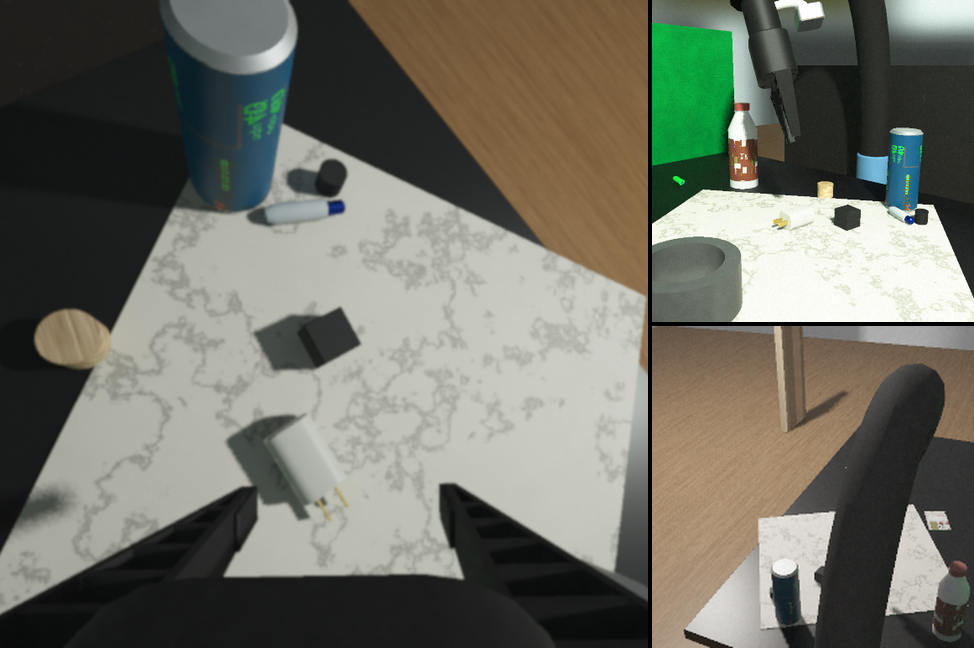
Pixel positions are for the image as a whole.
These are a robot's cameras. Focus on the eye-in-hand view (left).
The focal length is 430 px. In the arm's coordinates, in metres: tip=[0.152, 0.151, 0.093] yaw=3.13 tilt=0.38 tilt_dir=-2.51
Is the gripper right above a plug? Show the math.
Plug: pixel (305, 460)
Spot straight below the gripper: (303, 468)
Gap right in the picture ≈ 0.001 m
Gap up in the picture ≈ 0.004 m
Picture right, in the arm's axes = (cos(yaw), sin(yaw)) = (cos(3.13), sin(3.13)) = (-1.000, 0.012)
Picture up, in the arm's axes = (-sin(yaw), cos(yaw)) = (-0.012, -1.000)
Move = gap right * picture right + gap up * picture up = 0.001 * (-1.000, 0.012) + 0.004 * (-0.012, -1.000) = (-0.001, -0.004) m
Goal = tip + move = (0.152, 0.151) + (-0.001, -0.004) = (0.151, 0.147) m
Length of the move = sqrt((-0.001)^2 + (-0.004)^2) = 0.004 m
Lined up (within 0.02 m)? 0.004 < 0.02, so yes
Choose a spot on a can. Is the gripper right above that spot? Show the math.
Can: pixel (229, 92)
Spot straight below the gripper: (303, 468)
Gap right in the picture ≈ -0.048 m
Gap up in the picture ≈ 0.162 m
Picture right, in the arm's axes = (cos(yaw), sin(yaw)) = (cos(3.13), sin(3.13)) = (-1.000, 0.012)
Picture up, in the arm's axes = (-sin(yaw), cos(yaw)) = (-0.012, -1.000)
Move = gap right * picture right + gap up * picture up = -0.048 * (-1.000, 0.012) + 0.162 * (-0.012, -1.000) = (0.046, -0.163) m
Goal = tip + move = (0.152, 0.151) + (0.046, -0.163) = (0.198, -0.012) m
Length of the move = sqrt(0.046^2 + (-0.163)^2) = 0.169 m
Lined up (within 0.02 m)? 0.169 >= 0.02, so no
